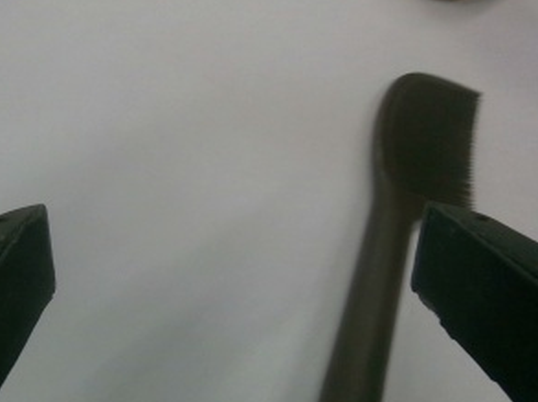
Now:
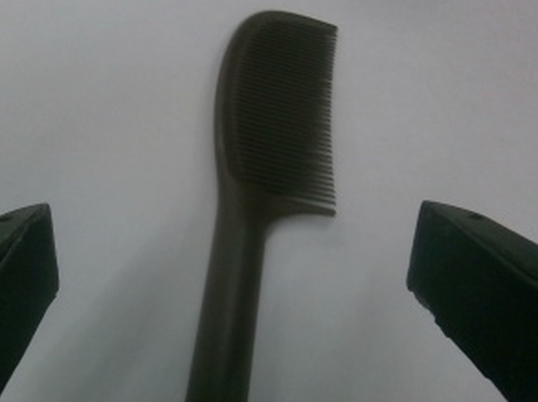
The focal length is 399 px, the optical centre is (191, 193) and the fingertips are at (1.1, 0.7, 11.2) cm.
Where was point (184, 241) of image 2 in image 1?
[336, 238]
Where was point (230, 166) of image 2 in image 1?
[386, 166]
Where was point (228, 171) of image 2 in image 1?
[384, 171]
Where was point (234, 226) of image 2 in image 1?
[384, 219]
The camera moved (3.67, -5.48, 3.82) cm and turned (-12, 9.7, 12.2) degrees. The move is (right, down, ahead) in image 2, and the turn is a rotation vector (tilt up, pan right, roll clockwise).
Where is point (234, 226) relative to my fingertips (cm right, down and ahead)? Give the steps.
In image 1: (384, 219)
Lens distortion: small
Corrected for the turn = (384, 219) rotated by (12, -9.7, -12.2) degrees = (302, 104)
Disparity in y = 104 - 226 = -122 px
Pixels from centre = 104 - 193 = -89 px
Depth = (focal length × move down - pixels from centre × move ahead) / disparity = (399 × (-5.48) - (-89) × 3.82) / (-122) = (-2186.52 - (-339.98)) / (-122) = -1846.54 / (-122) = 15.1 cm
Right of the camera = (x - centre x) × depth / focal length = (234 - 191) × 15.1 / 399 = 1.6 cm
Down from the camera = (y - centre y) × depth / focal length = (226 - 193) × 15.1 / 399 = 1.2 cm
Offset = (right, down, depth) - fingertips = (1.6, 1.2, 15.1) - (1.1, 0.7, 11.2) = (0.5, 0.5, 3.9) cm
Would closing now pinch that exact spot? no
